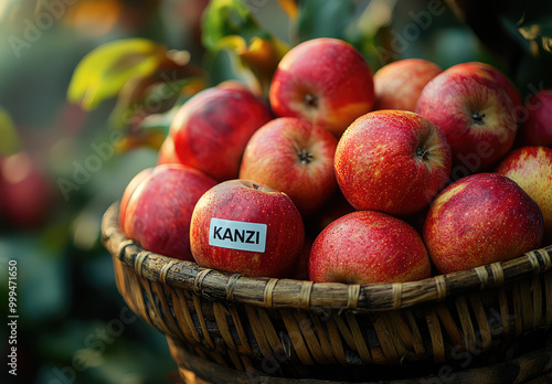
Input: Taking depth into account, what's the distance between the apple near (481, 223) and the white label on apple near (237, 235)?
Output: Roughly 15.5 centimeters.
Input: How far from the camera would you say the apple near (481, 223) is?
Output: Roughly 42.4 centimeters.
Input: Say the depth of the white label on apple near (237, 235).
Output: Roughly 43.7 centimeters.
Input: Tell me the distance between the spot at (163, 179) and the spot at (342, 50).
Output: Roughly 17.3 centimeters.
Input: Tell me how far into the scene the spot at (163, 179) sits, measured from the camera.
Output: Roughly 51.1 centimeters.
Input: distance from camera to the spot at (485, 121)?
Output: Roughly 48.2 centimeters.
